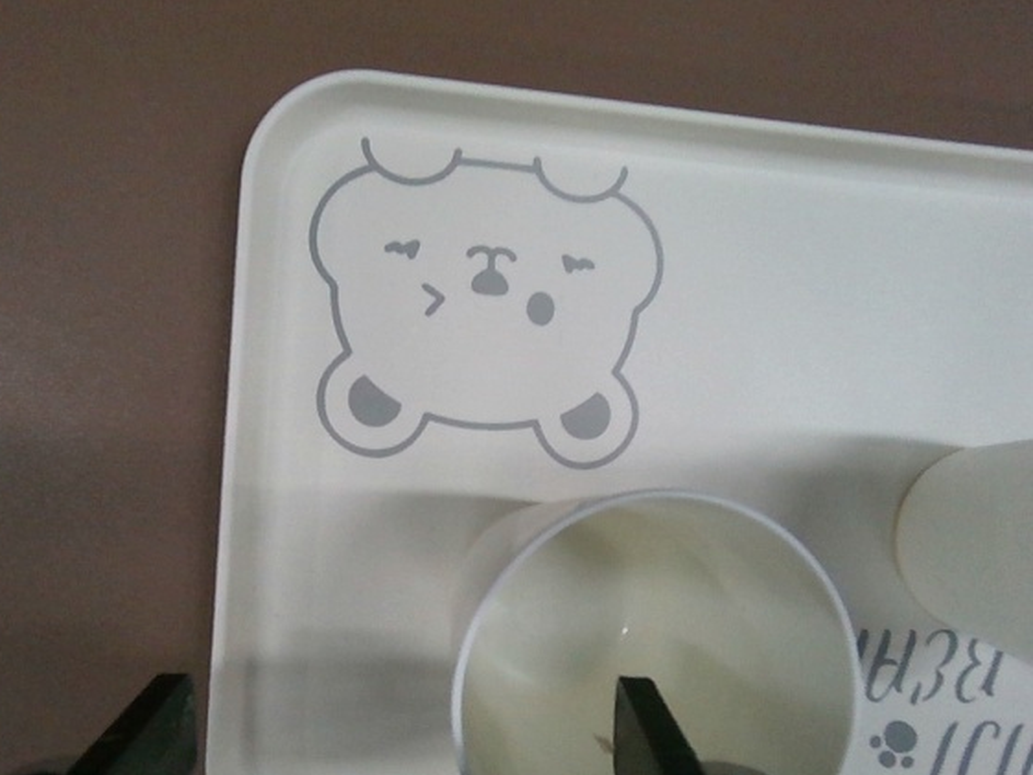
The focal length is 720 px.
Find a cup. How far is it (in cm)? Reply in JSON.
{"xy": [965, 516], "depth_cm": 19.4}
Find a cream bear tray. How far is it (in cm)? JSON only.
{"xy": [510, 299], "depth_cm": 20.8}
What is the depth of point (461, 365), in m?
0.206
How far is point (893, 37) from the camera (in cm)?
22.4
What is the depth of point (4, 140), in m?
0.196
